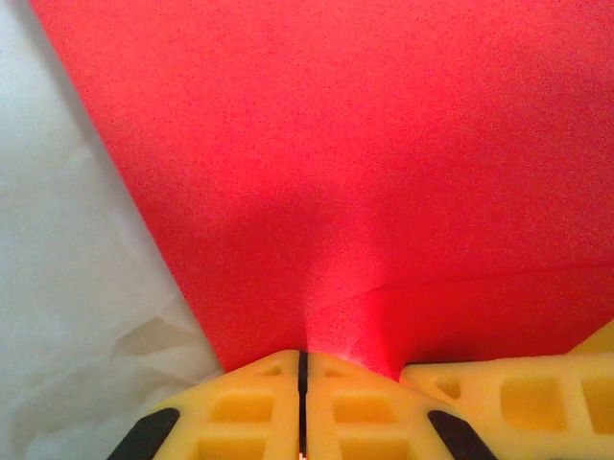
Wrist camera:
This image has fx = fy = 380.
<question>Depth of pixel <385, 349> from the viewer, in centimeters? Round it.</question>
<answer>9 centimeters</answer>
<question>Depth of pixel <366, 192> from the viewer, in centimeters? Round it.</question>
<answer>7 centimeters</answer>
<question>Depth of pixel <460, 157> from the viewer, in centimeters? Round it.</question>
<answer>7 centimeters</answer>
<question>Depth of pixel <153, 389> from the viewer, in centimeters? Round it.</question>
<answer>7 centimeters</answer>
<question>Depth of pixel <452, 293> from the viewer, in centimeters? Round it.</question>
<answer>9 centimeters</answer>
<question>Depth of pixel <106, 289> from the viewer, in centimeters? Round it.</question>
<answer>6 centimeters</answer>
